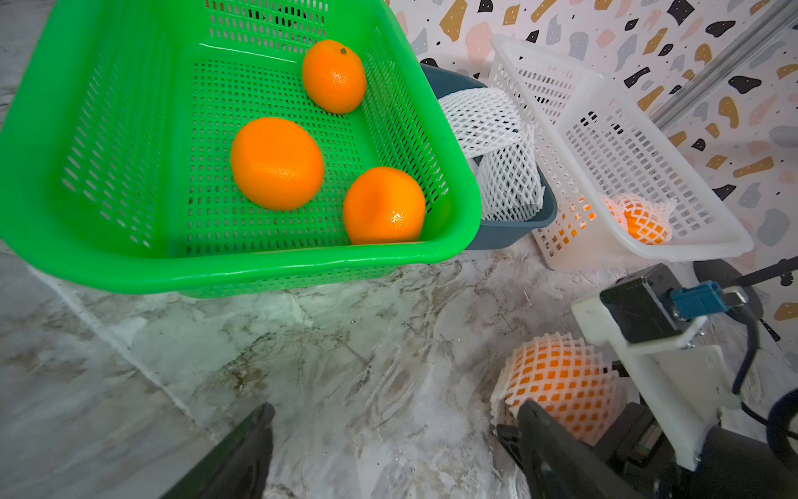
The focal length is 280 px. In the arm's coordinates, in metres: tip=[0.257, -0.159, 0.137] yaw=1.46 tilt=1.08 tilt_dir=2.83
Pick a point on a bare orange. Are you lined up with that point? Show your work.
Bare orange: at (383, 203)
Spot straight below the gripper: (333, 436)
Error right in the picture ≈ 0.010 m
Error up in the picture ≈ 0.143 m
Picture right, in the arm's axes = (cos(yaw), sin(yaw)) = (cos(1.46), sin(1.46)) = (0.111, 0.994)
Picture up, in the arm's axes = (-sin(yaw), cos(yaw)) = (-0.994, 0.111)
Move = error right · picture right + error up · picture up = 0.010 · (0.111, 0.994) + 0.143 · (-0.994, 0.111) = (-0.141, 0.026) m
New position = tip + move = (0.257, -0.159) + (-0.141, 0.026) = (0.116, -0.133) m
Length of the move = √((-0.141)² + 0.026²) = 0.143 m
Lined up (within 0.02 m)? 0.143 ≥ 0.02, so no
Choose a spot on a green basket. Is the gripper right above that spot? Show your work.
Green basket: at (126, 212)
Spot straight below the gripper: (333, 436)
Error right in the picture ≈ -0.156 m
Error up in the picture ≈ 0.116 m
Picture right, in the arm's axes = (cos(yaw), sin(yaw)) = (cos(1.46), sin(1.46)) = (0.111, 0.994)
Picture up, in the arm's axes = (-sin(yaw), cos(yaw)) = (-0.994, 0.111)
Move = error right · picture right + error up · picture up = -0.156 · (0.111, 0.994) + 0.116 · (-0.994, 0.111) = (-0.133, -0.142) m
New position = tip + move = (0.257, -0.159) + (-0.133, -0.142) = (0.124, -0.301) m
Length of the move = √((-0.133)² + (-0.142)²) = 0.195 m
Lined up (within 0.02 m)? 0.195 ≥ 0.02, so no
